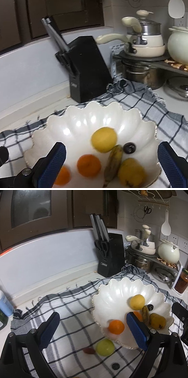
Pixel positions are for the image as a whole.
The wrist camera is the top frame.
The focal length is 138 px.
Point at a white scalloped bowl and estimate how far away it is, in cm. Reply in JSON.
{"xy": [69, 126], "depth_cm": 35.1}
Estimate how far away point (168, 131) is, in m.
0.347
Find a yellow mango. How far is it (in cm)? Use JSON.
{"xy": [132, 173], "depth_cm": 20.8}
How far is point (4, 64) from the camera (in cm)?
34.5
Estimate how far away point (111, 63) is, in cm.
57.8
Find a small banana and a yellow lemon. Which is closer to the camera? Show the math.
Small banana: at (114, 165), depth ≈ 24.5 cm
Yellow lemon: at (104, 139), depth ≈ 28.4 cm
Depths: 24.5 < 28.4
Closer to the camera: small banana
